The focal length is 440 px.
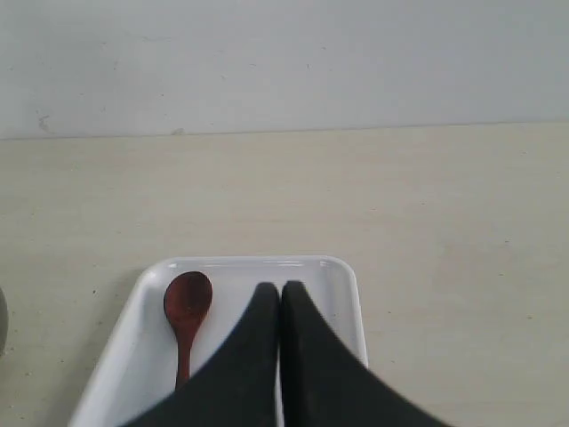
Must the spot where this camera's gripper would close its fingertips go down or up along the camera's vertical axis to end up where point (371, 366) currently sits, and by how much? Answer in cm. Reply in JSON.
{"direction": "down", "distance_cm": 9.4}

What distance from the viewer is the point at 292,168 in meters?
0.59

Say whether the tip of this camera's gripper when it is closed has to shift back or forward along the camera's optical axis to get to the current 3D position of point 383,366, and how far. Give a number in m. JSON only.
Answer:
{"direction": "forward", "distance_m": 0.203}

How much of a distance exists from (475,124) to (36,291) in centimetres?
61.4

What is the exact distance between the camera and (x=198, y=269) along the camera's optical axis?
1.383ft

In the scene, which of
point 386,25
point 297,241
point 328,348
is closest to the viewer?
point 328,348

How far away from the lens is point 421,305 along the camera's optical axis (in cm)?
37.0

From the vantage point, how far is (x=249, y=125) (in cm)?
66.6

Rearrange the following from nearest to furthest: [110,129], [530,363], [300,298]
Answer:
1. [300,298]
2. [530,363]
3. [110,129]

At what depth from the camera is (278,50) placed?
1.924 feet

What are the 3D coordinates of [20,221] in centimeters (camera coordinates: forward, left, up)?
(52.3, 31.0, -3.1)

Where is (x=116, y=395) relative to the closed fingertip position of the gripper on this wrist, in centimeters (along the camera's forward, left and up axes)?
(19.6, 11.8, -11.1)

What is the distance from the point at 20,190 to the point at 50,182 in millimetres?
37

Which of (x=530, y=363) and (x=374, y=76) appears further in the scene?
(x=374, y=76)

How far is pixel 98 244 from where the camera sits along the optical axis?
0.47 m

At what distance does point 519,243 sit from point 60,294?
0.44m

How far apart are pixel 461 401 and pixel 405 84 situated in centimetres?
44.1

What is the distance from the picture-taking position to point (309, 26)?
0.57 metres

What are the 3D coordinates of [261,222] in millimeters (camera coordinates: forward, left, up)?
(489, 24, -31)

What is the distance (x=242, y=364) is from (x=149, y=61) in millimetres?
586

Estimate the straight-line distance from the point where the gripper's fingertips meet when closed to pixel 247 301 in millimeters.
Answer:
275

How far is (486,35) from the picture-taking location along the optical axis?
22.68 inches

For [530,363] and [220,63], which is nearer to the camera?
[530,363]

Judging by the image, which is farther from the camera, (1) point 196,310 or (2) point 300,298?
(1) point 196,310

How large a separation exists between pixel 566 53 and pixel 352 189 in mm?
351

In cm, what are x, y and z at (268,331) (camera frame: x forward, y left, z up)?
(8.8, 0.3, -2.7)

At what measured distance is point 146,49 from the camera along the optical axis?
58.4 centimetres
